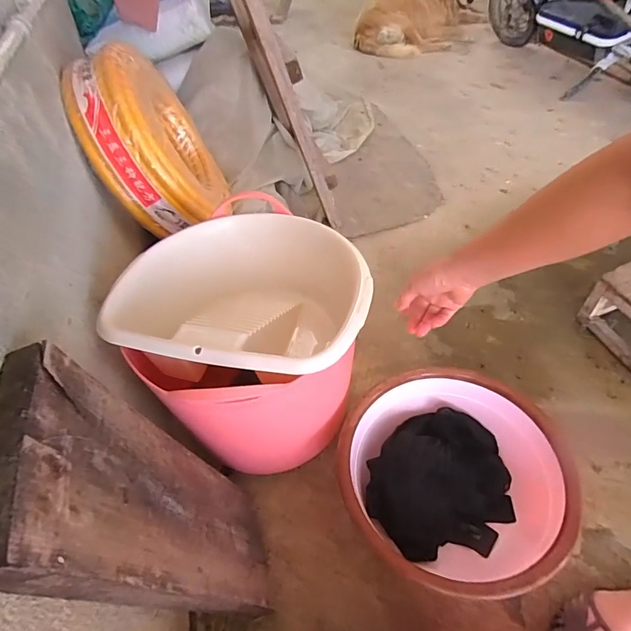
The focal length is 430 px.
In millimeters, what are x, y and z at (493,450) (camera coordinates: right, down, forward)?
(374, 283, 899)

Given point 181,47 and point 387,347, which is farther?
point 181,47

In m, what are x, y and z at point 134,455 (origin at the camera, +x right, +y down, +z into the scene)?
(-0.231, 0.179, 0.547)

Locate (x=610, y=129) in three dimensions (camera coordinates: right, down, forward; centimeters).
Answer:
(126.5, -79.7, 183.0)

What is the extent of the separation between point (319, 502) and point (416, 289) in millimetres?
535

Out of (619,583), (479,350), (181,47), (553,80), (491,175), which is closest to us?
(619,583)

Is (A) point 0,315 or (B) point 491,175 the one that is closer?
(A) point 0,315

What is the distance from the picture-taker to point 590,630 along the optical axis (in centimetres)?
68.6

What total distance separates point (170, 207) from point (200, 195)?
7.9 centimetres

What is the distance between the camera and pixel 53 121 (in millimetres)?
862

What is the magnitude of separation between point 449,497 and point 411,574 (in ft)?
0.679

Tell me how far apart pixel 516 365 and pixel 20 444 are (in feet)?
3.418

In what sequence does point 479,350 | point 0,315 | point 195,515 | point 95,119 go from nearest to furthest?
point 0,315
point 195,515
point 95,119
point 479,350

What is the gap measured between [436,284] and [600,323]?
0.794 metres

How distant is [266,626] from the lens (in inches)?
28.73

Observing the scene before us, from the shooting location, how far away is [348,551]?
819mm

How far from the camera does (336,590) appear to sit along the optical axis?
78.2 centimetres

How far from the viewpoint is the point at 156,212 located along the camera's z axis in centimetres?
101.4

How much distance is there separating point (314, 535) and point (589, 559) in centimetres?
50.5

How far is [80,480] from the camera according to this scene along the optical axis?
1.434ft

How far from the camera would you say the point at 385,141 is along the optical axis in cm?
184.3

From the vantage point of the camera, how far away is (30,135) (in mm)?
714
